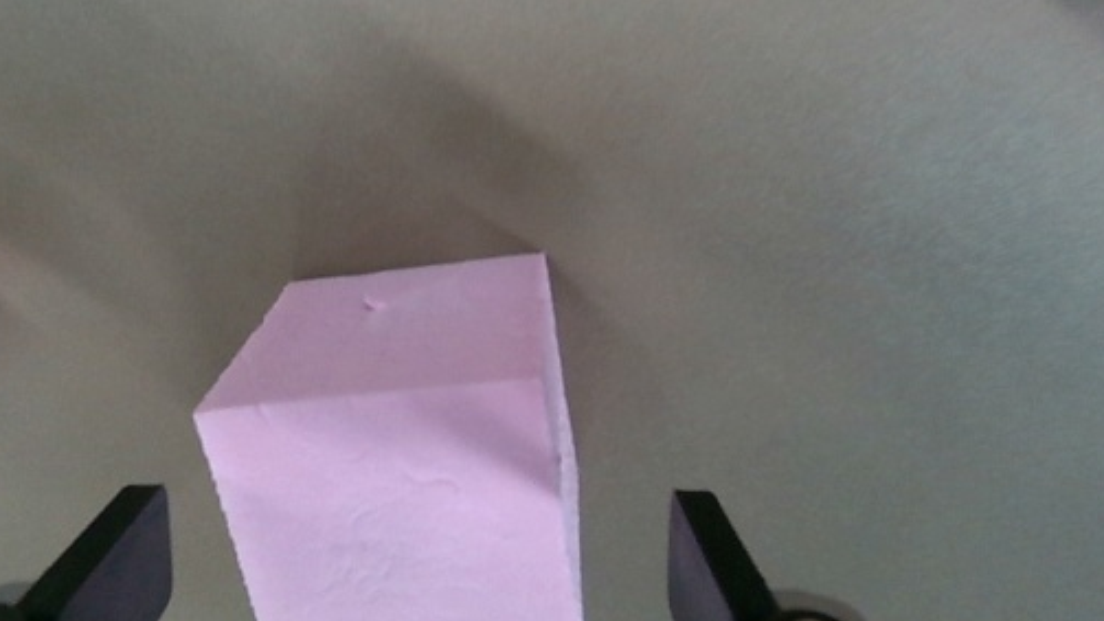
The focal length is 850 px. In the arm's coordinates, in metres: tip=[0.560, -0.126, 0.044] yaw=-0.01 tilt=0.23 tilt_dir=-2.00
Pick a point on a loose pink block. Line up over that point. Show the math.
Loose pink block: pixel (400, 483)
Going straight down, the gripper lands at: (418, 537)
Error right in the image ≈ -0.001 m
Error up in the image ≈ 0.019 m
Image right, in the arm's axes = (cos(yaw), sin(yaw)) = (cos(-0.01), sin(-0.01)) = (1.000, -0.010)
Image up, in the arm's axes = (-sin(yaw), cos(yaw)) = (0.010, 1.000)
Move = error right · image right + error up · image up = -0.001 · (1.000, -0.010) + 0.019 · (0.010, 1.000) = (-0.001, 0.019) m
Goal = tip + move = (0.560, -0.126) + (-0.001, 0.019) = (0.559, -0.107) m
Length of the move = √((-0.001)² + 0.019²) = 0.019 m
Lined up to begin with (within 0.02 m)? 0.019 < 0.02, so yes
